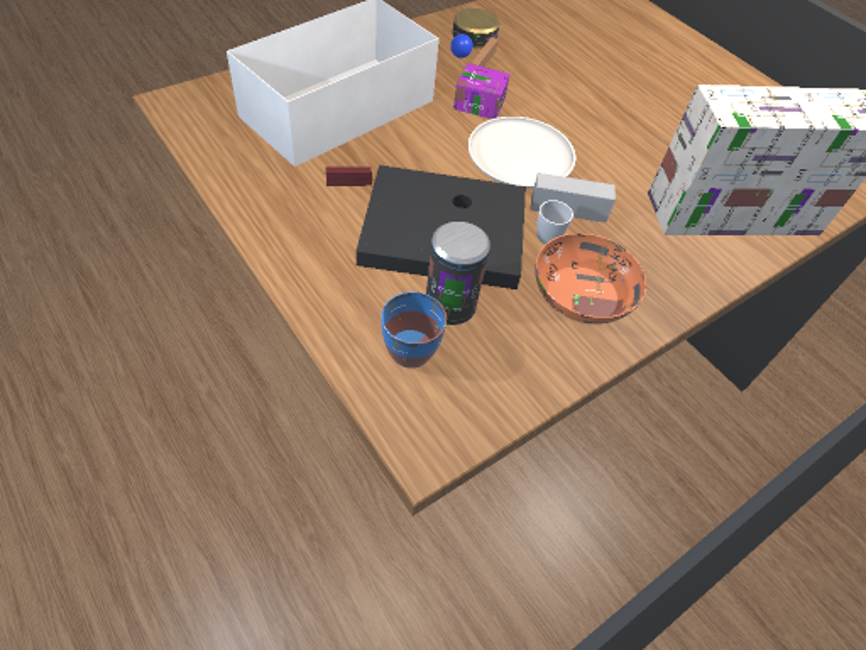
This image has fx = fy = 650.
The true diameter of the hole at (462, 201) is 2.8 centimeters.
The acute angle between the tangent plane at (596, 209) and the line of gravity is 0°.
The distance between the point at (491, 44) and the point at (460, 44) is 6.0 centimeters.
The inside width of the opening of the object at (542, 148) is 16.2 centimeters.
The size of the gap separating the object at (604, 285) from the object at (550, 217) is 1.7 centimeters.
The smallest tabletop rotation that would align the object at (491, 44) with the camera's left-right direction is 66°.
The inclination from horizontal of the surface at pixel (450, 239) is 0°.
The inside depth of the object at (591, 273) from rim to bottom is 4.0 centimeters.
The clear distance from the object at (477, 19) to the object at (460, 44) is 1.5 centimeters.
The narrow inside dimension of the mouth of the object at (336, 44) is 14.7 centimeters.
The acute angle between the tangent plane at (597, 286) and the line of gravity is 90°.
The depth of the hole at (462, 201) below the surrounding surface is 2.3 centimeters.
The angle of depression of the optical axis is 53°.
